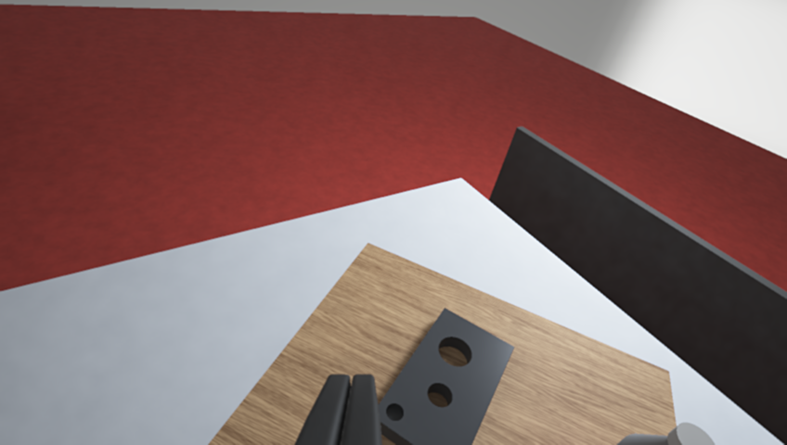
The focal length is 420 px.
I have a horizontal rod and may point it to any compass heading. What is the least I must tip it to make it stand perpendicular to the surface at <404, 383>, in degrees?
Roughly 90°
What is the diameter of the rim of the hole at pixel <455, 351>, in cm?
Roughly 4.6 centimeters
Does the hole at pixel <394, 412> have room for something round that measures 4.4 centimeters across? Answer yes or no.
No
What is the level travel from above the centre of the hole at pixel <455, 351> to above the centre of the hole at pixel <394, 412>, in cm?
Roughly 12.1 centimeters
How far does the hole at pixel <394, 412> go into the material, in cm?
Roughly 1.0 centimeters
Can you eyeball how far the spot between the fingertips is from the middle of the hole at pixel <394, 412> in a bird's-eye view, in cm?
Roughly 19.8 centimeters
